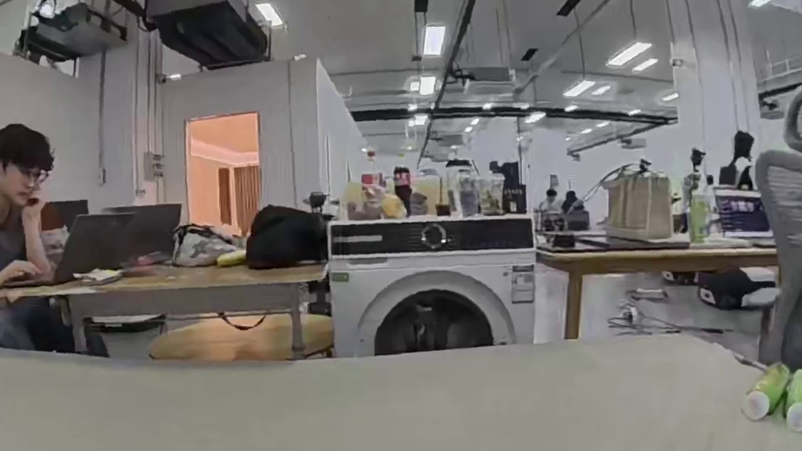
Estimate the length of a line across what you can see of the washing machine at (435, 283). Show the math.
Physical size ~ 58.1 cm
Opposite edges: (330, 289), (534, 279)
Size in pixels = sqrt((534 - 330)**2 + (289 - 279)**2) = 204 px
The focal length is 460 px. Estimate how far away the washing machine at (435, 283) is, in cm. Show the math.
Depth = focal length * physical size / size in pixels = 460 * 58.1 / 204 = 131.0 cm
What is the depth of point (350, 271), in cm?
128.2
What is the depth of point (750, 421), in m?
0.48
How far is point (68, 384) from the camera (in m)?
0.89
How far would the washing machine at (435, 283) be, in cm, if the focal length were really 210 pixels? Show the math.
Depth = focal length * physical size / size in pixels = 210 * 58.1 / 204 = 59.8 cm
